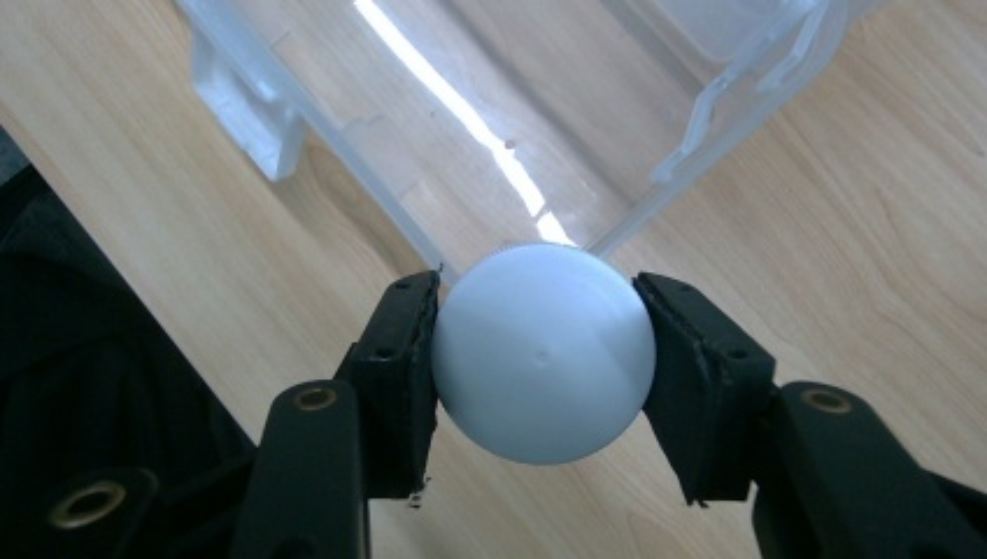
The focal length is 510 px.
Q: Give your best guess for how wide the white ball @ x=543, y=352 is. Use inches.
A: 1.5 inches.
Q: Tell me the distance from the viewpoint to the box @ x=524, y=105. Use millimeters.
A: 292 millimeters.
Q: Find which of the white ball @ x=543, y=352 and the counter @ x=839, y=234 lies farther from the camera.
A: The counter.
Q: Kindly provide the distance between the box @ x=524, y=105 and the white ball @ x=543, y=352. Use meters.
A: 0.239 meters.
